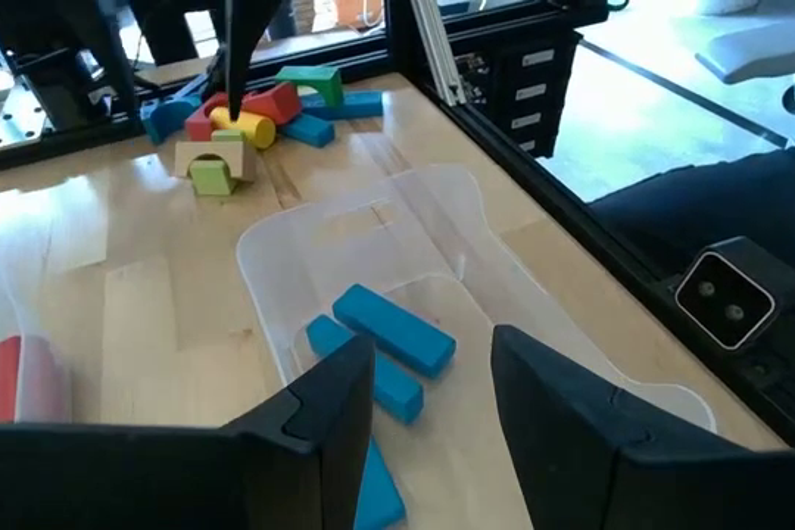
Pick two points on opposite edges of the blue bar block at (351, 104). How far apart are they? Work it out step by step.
Actual size ≈ 7.8 cm
Edge pixels: (304, 108), (382, 103)
Apparent size = √((382 - 304)² + (108 - 103)²) = 78 px
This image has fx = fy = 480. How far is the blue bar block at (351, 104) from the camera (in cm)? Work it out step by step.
Depth = focal length · actual size / apparent size = 480 · 7.8 / 78 = 48.0 cm
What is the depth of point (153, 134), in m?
0.47
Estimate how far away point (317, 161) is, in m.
0.44
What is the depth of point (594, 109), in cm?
185.8
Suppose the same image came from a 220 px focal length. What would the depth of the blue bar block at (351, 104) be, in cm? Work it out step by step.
Depth = focal length · actual size / apparent size = 220 · 7.8 / 78 = 22.0 cm
